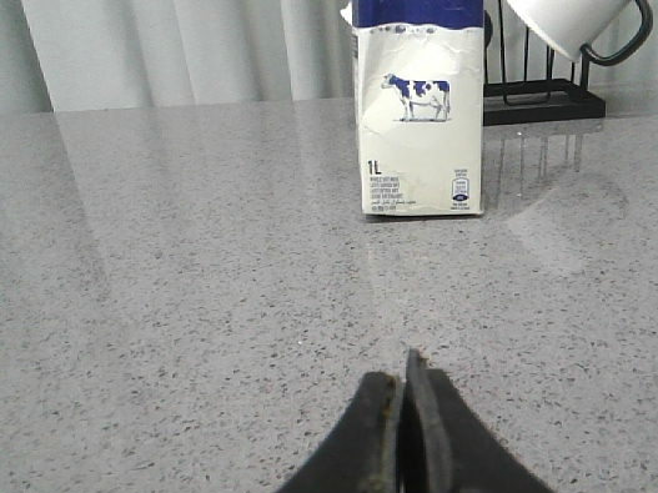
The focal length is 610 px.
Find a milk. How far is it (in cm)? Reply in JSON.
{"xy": [417, 71], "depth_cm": 34.4}
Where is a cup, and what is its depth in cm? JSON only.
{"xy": [567, 24], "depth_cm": 52.5}
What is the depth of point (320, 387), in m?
0.241
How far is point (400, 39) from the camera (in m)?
0.338
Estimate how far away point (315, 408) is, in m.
0.230
